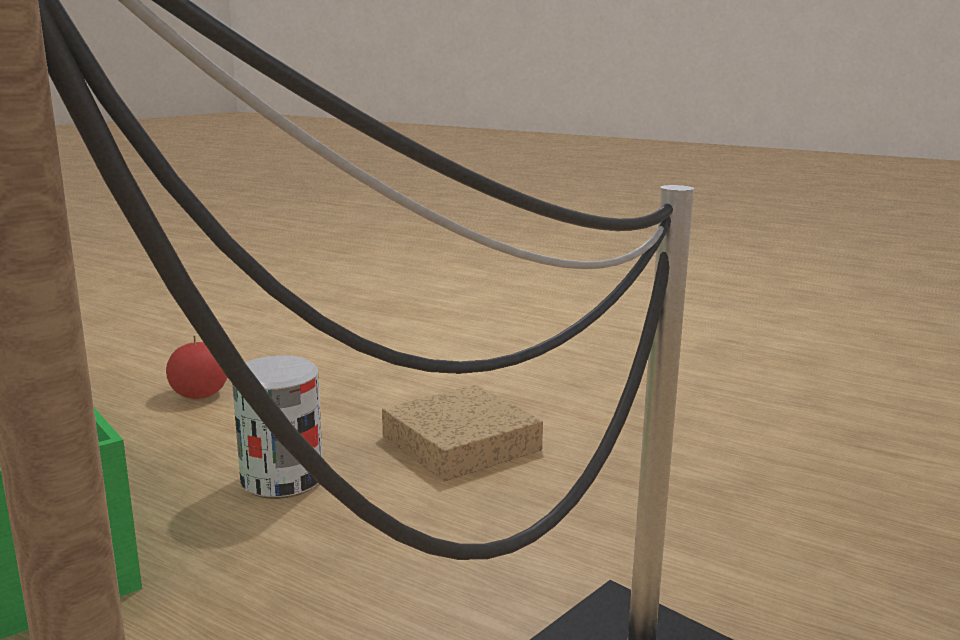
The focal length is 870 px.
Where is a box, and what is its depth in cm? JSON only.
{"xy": [461, 431], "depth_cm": 82.3}
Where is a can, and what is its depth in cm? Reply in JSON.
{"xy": [259, 445], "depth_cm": 74.3}
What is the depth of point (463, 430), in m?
0.82
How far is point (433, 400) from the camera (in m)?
0.89
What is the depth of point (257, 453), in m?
0.75
